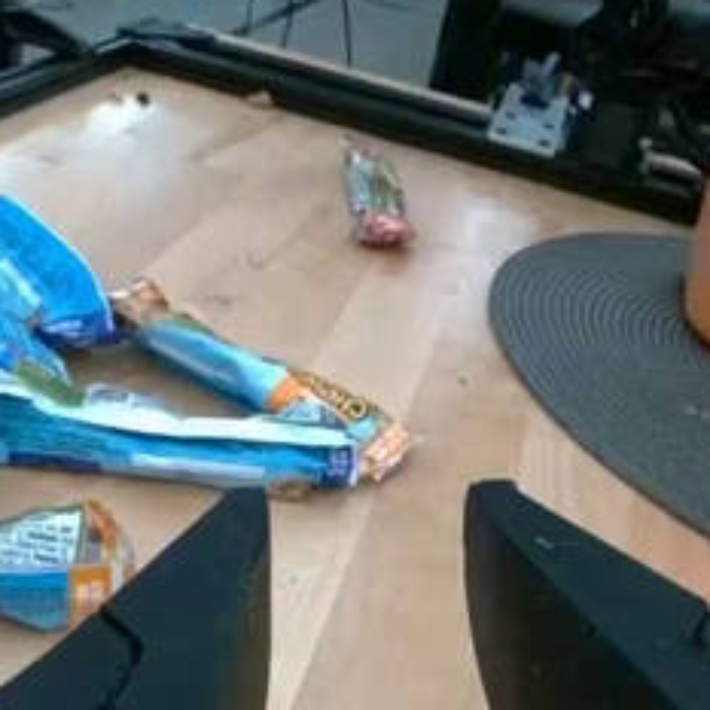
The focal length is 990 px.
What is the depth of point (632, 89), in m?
0.67
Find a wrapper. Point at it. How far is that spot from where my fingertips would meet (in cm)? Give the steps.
Where the fingertips would meet: at (361, 516), depth ~ 11.0 cm
Wrapper: at (278, 391), depth ~ 35.8 cm
Forward = object depth - fingertip depth = 35.8 - 11.0 = 24.8 cm
Right of the fingertips ~ -0.7 cm
Down from the fingertips ~ -0.2 cm
Total distance = sqrt(forward**2 + right**2 + down**2) = sqrt(24.8**2 + (-0.7)**2 + (-0.2)**2) = 24.8 cm
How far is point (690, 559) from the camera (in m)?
0.35
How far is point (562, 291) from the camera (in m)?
0.53
